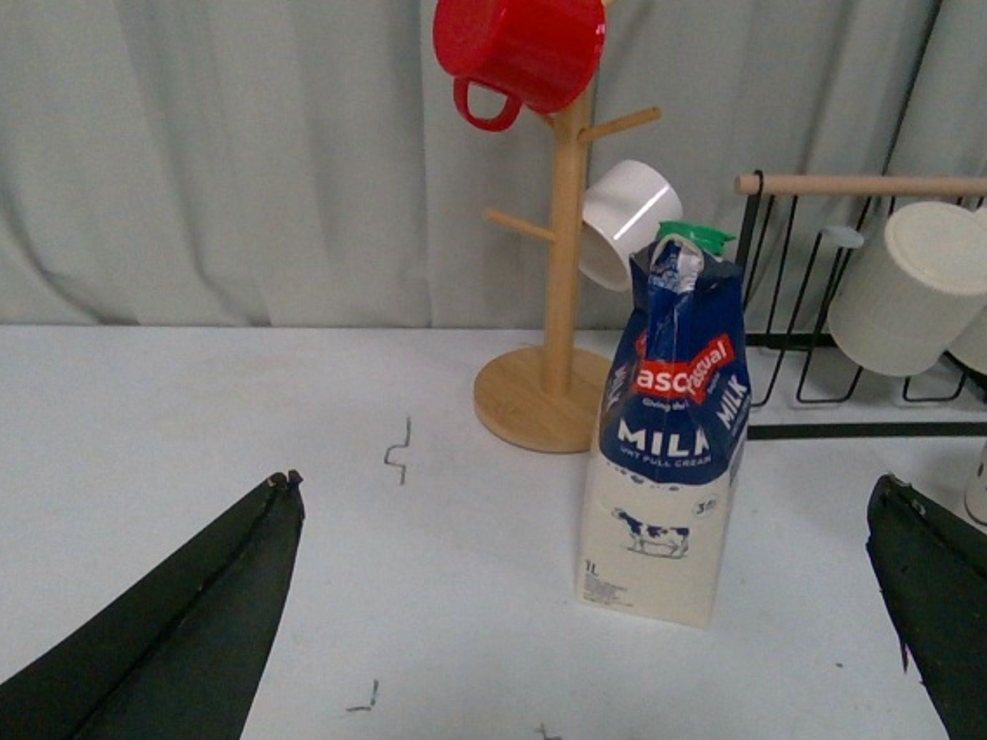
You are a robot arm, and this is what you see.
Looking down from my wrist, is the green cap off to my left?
No.
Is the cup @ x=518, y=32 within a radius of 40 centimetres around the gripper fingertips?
Yes.
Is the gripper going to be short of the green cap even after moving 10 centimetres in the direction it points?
Yes.
